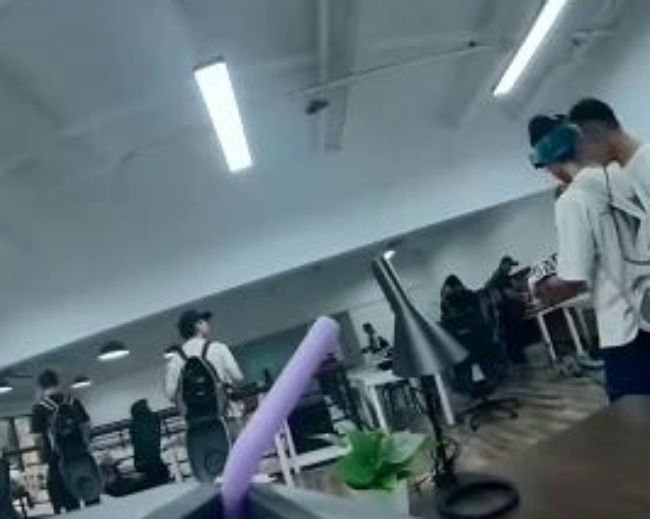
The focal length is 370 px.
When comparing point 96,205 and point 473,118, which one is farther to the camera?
point 473,118

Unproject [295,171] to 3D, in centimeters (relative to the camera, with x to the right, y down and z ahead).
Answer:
(-31.6, -101.0, 422.3)

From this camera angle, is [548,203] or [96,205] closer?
[96,205]

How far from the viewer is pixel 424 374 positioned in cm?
63.5

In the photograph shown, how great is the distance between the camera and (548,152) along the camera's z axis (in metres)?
1.349

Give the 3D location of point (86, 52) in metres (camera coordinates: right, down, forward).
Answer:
(-1.683, -1.623, 2.240)

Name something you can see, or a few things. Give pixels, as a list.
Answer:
- straw (261, 432)

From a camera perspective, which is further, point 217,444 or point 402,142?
point 402,142

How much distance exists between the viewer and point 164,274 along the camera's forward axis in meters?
3.848

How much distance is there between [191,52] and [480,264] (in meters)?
4.311

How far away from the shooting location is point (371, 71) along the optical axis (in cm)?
278.2

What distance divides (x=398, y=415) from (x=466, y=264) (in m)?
2.228

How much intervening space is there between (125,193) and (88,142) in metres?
0.912

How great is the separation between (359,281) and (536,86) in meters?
3.272

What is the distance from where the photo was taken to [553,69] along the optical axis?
145.92 inches

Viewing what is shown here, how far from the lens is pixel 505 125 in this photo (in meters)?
4.482

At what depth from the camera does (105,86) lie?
2.591 m

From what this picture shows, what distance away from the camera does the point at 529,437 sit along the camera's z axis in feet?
8.192
